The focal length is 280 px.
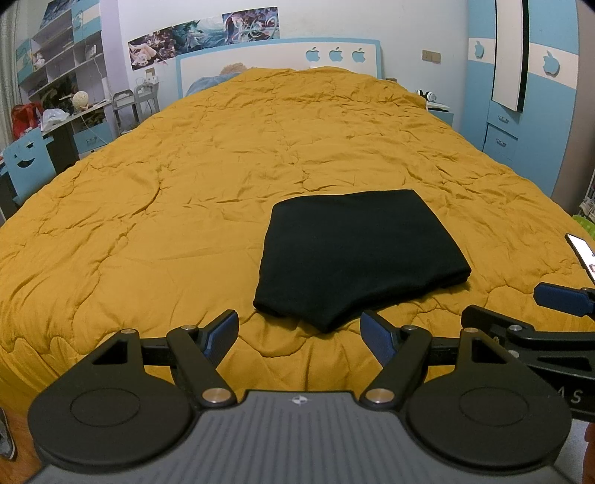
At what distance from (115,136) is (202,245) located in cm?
191.7

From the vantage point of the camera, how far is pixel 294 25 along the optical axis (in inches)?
61.43

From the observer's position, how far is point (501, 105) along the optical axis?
1360 millimetres

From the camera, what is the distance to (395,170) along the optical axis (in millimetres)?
593

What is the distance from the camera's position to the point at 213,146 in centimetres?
81.1

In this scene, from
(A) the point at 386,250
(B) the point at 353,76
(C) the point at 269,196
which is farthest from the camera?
(B) the point at 353,76

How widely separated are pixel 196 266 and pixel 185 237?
93 millimetres

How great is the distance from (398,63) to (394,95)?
0.741 m

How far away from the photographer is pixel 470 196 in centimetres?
47.6

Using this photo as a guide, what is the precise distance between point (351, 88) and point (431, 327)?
1494mm

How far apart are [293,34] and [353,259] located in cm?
204.7

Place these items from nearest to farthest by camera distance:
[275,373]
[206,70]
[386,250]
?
[275,373] → [386,250] → [206,70]

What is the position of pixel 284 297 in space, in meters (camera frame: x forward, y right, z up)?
(0.264, -0.012, -0.048)

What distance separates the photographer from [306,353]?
8.90 inches

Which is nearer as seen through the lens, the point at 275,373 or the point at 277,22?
the point at 275,373

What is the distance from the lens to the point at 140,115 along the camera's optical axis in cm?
167.9

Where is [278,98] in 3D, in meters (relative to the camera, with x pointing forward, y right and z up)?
(1.345, -0.097, 0.800)

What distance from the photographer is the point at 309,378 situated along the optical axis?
211 mm

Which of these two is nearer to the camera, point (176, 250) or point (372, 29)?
point (176, 250)

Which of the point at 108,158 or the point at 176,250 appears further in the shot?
the point at 108,158

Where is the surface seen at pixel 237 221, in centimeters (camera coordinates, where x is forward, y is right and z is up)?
(43.6, -9.4, 4.1)

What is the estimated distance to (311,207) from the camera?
40.9 cm

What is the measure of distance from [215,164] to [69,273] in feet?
1.527
